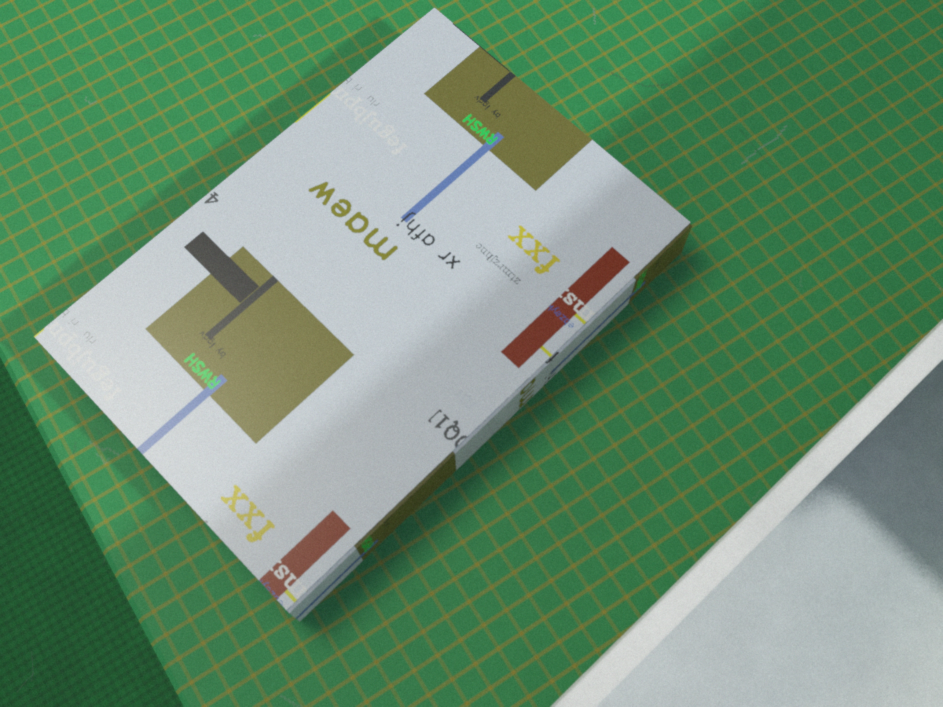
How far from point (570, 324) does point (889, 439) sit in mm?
110

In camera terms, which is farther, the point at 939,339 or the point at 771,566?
the point at 771,566

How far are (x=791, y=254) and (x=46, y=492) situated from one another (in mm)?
1093

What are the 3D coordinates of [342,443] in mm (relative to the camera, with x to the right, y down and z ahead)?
(-40, 28, 344)

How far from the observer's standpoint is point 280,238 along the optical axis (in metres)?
0.37

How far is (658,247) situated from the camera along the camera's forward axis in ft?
1.20

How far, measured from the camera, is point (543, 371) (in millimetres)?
355

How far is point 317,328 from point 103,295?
0.232ft

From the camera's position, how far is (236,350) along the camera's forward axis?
1.163ft

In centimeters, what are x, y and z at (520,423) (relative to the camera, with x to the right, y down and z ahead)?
(1.6, 2.3, 36.8)

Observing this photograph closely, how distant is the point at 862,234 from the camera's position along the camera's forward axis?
391 millimetres

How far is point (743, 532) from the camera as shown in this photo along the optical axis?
0.23 m

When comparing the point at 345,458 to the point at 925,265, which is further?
the point at 925,265

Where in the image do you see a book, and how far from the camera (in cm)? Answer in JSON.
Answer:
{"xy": [365, 305], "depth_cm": 36.0}

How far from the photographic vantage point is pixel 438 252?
36.6 centimetres

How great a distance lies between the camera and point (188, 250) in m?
0.37

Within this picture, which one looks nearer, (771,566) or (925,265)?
(771,566)

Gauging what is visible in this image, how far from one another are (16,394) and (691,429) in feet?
3.73
